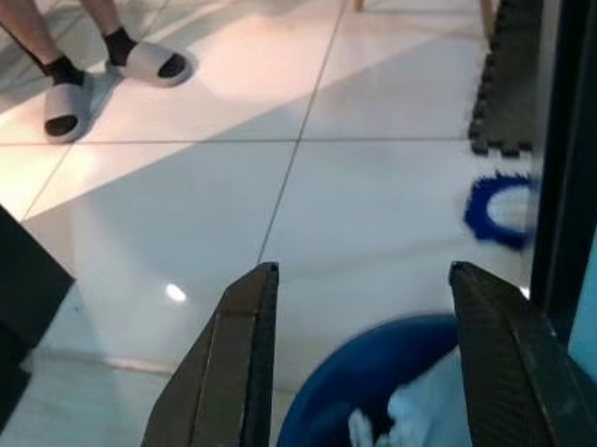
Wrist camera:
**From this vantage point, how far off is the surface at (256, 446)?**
The distance between the lens and the surface at (256, 446) is 7.7 centimetres.

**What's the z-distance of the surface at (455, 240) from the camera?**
The distance between the lens and the surface at (455, 240) is 92.9 centimetres.

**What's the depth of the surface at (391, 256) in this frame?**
By my estimate, the surface at (391, 256) is 94.0 centimetres from the camera.

